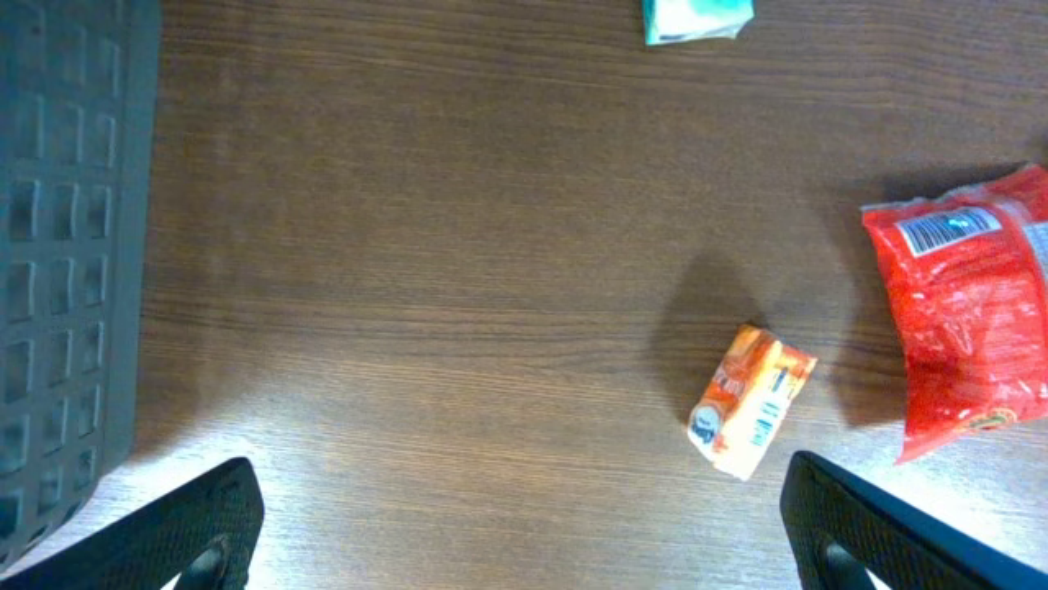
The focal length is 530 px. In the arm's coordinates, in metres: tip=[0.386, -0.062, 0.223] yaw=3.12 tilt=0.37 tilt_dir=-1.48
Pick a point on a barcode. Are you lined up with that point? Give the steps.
Barcode: at (937, 230)
Spot straight below the gripper: (540, 318)
Offset right in the image ≈ 0.208 m
Offset up in the image ≈ 0.056 m
Image right, in the arm's axes = (cos(yaw), sin(yaw)) = (cos(3.12), sin(3.12)) = (-1.000, 0.022)
Image up, in the arm's axes = (-sin(yaw), cos(yaw)) = (-0.022, -1.000)
Move = offset right × image right + offset up × image up = 0.208 × (-1.000, 0.022) + 0.056 × (-0.022, -1.000) = (-0.209, -0.051) m
New position = tip + move = (0.386, -0.062) + (-0.209, -0.051) = (0.177, -0.113) m
Length of the move = √((-0.209)² + (-0.051)²) = 0.215 m
Lined up (within 0.02 m)? 0.215 ≥ 0.02, so no
